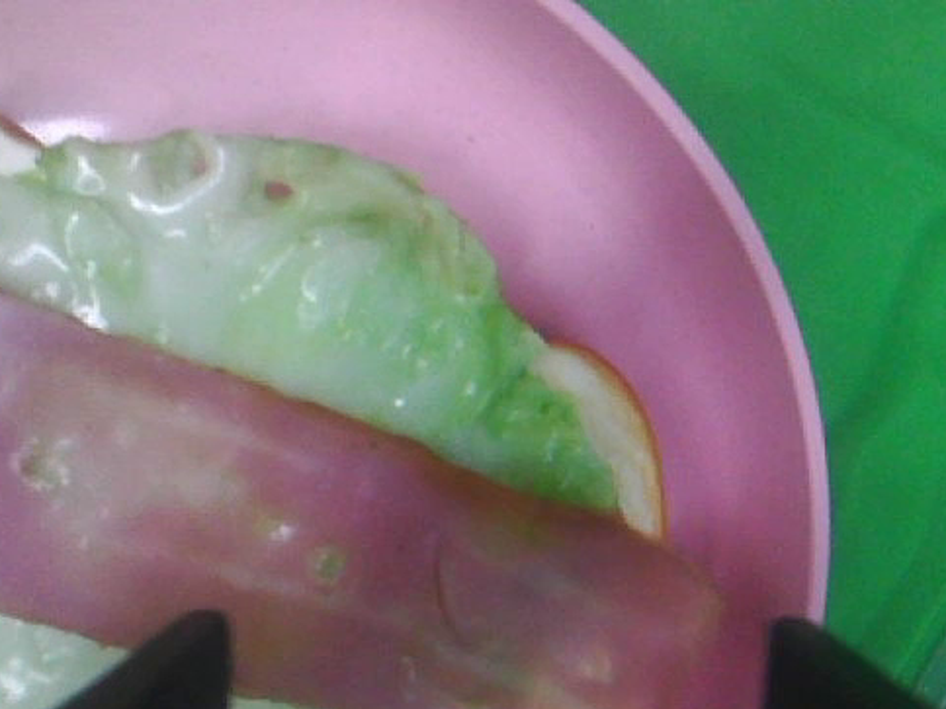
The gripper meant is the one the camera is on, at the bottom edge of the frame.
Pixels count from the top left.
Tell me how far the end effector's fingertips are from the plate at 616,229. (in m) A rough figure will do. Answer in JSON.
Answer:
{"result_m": 0.08}
